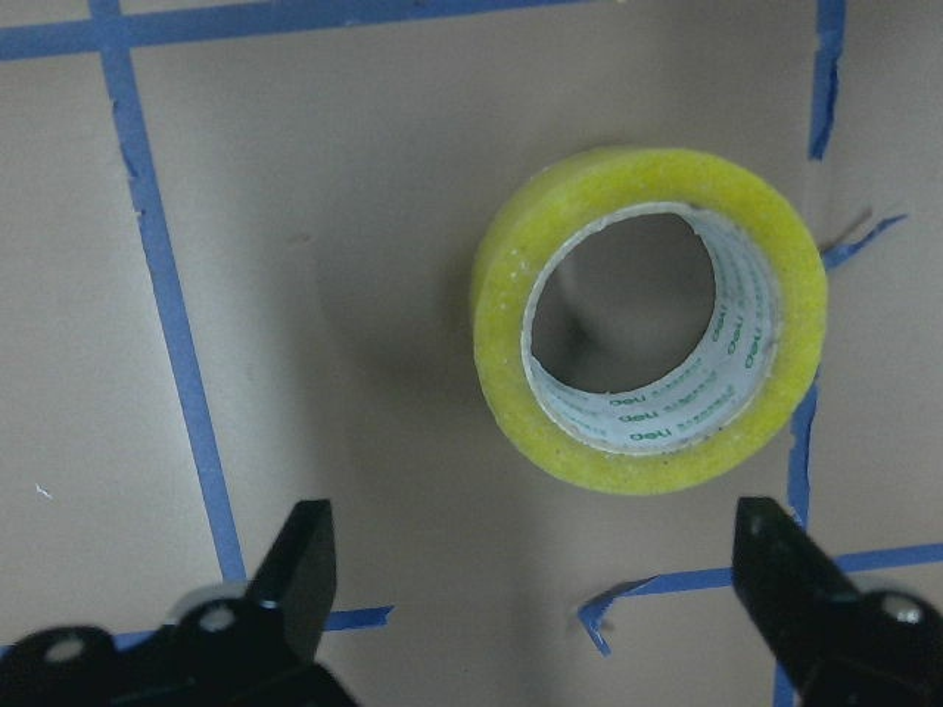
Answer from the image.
Query: What is the lateral distance, with direction, from the gripper tips to the tape seen at <656, 438>?
Result: 46 millimeters right
